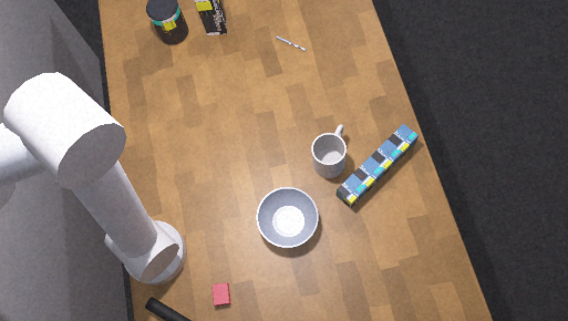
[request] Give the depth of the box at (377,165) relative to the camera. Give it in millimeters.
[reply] 1051
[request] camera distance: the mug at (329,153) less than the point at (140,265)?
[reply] no
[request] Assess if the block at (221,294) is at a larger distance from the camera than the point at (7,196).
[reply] yes
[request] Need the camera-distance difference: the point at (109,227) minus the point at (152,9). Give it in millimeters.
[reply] -361
